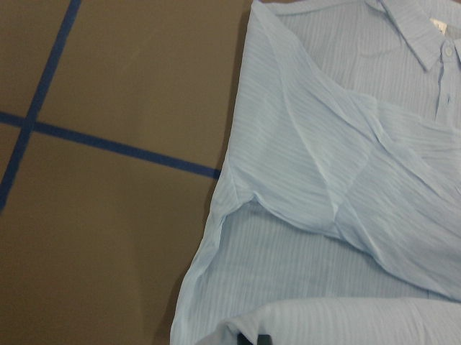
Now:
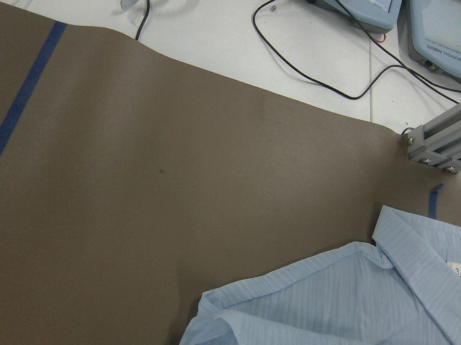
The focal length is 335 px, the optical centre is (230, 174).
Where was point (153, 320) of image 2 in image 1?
[218, 15]
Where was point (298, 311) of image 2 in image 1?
[313, 27]
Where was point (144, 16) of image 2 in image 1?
out of view
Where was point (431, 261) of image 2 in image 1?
[417, 13]
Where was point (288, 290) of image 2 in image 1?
[307, 14]
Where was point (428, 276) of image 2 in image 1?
[412, 23]
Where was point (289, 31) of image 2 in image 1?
out of view
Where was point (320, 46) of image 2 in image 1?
out of view
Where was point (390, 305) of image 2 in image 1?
[381, 36]
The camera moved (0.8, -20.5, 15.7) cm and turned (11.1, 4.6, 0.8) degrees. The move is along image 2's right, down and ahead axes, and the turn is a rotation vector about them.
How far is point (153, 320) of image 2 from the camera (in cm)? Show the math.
Same point in image 1: (218, 15)
Lens distortion: small
With the camera's turn undone = (218, 15) rotated by (-11.1, -4.6, -0.8) degrees = (191, 88)
Parallax in y = 88 - 320 = -232 px
Pixels from centre = 88 - 174 = -86 px
Depth = (focal length × move down - pixels from centre × move ahead) / parallax = (335 × (-20.5) - (-86) × 15.7) / (-232) = (-6867.5 - (-1350.2)) / (-232) = -5517.3 / (-232) = 23.8 cm
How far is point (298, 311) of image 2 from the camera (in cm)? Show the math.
Same point in image 1: (313, 27)
Lens distortion: small
With the camera's turn undone = (313, 27) rotated by (-11.1, -4.6, -0.8) degrees = (279, 100)
Parallax in y = 100 - 311 = -211 px
Pixels from centre = 100 - 174 = -74 px
Depth = (focal length × move down - pixels from centre × move ahead) / parallax = (335 × (-20.5) - (-74) × 15.7) / (-211) = (-6867.5 - (-1161.8)) / (-211) = -5705.7 / (-211) = 27.0 cm
